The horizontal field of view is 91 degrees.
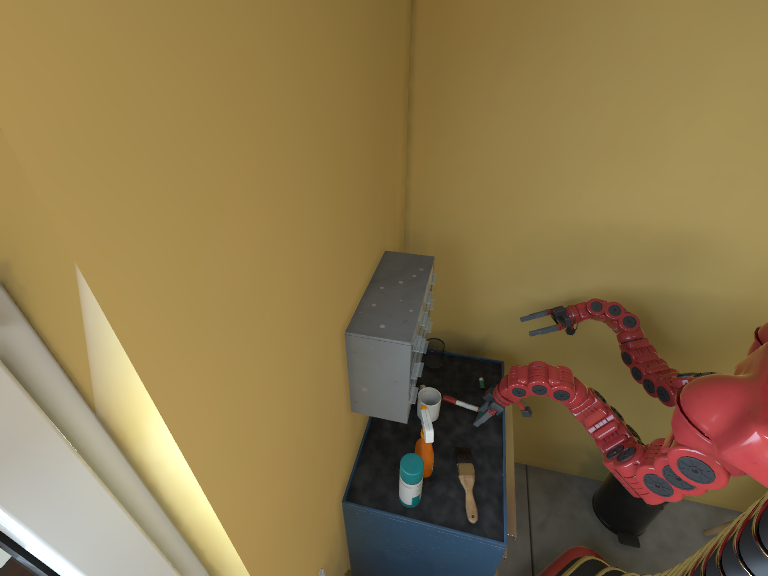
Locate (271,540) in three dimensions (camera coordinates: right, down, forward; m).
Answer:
(-0.191, 0.429, 0.641)

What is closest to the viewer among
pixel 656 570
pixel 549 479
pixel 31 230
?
pixel 31 230

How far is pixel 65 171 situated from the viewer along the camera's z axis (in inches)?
9.42

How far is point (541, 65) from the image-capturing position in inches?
43.41

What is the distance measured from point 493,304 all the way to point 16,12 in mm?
1574

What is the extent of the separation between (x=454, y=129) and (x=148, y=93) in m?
1.120

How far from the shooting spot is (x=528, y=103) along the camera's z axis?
1.164m

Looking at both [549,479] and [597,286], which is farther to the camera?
[549,479]

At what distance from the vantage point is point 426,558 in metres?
1.155

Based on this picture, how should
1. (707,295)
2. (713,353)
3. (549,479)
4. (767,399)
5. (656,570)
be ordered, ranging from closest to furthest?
1. (767,399)
2. (707,295)
3. (713,353)
4. (656,570)
5. (549,479)

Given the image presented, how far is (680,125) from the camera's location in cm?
110.3

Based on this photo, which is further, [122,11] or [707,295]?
[707,295]

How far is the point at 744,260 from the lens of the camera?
4.166ft

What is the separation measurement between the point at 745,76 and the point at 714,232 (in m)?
0.466

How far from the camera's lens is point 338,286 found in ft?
2.636

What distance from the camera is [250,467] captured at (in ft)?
1.747

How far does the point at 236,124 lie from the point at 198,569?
0.657 metres

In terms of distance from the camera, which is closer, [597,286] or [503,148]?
[503,148]

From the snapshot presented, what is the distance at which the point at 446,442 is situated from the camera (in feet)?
4.083

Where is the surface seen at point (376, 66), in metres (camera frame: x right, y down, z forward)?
(-0.017, -0.501, 0.852)

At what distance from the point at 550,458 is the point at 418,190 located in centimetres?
168.3

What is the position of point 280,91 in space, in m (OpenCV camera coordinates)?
(-0.130, -0.247, 0.473)

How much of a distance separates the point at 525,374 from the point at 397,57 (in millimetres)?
946
